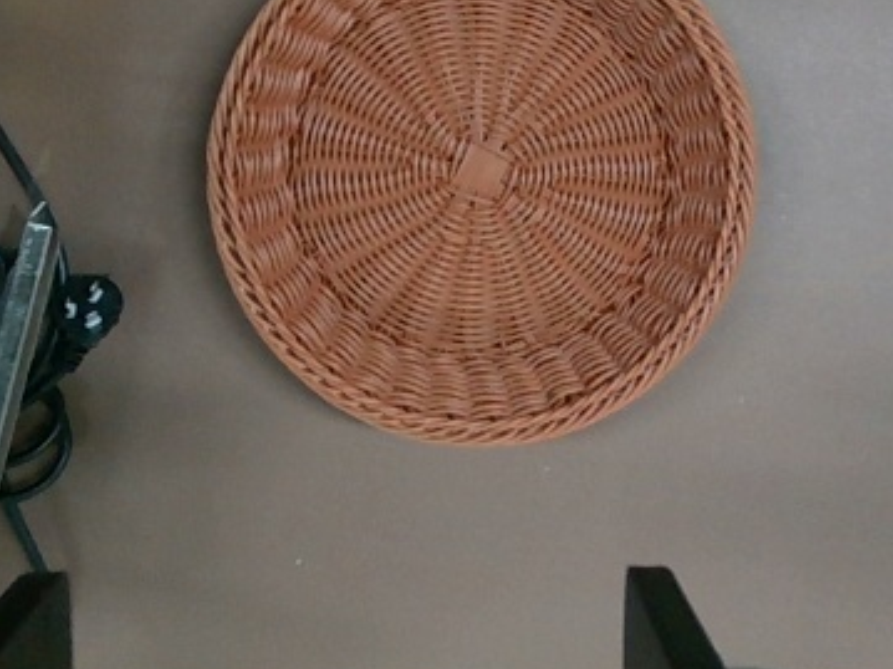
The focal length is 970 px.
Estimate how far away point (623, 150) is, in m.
0.560
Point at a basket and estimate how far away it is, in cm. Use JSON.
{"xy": [483, 152], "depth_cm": 55.4}
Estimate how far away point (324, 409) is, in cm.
56.7
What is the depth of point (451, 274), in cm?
55.7
